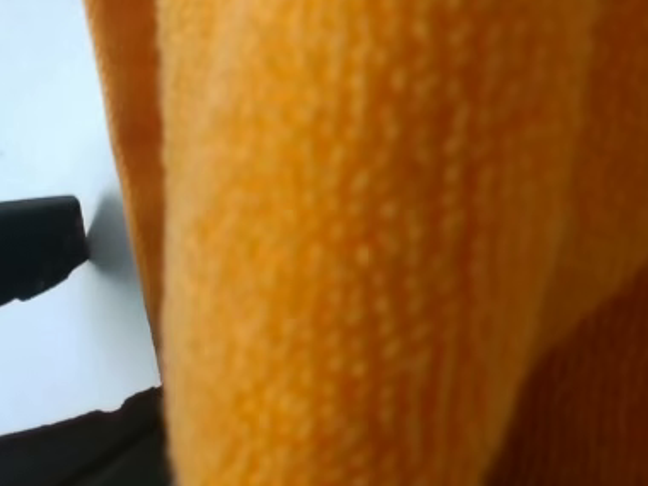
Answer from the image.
[request] What is the depth value of pixel (130, 333)? Answer in cm.
[reply] 27.6
[request] Measure pixel (53, 123) to pixel (130, 333), straight line. Answer in cm.
[reply] 6.1
[request] How far is pixel (81, 478) from pixel (60, 215)? Answer in cm.
[reply] 10.5
[request] I need the actual distance from pixel (45, 171) to pixel (57, 328), not the on-screen one. Answer in cm.
[reply] 4.6
[request] Is the separation between pixel (60, 215) and the camera under 15cm? Return a boolean.
[reply] False
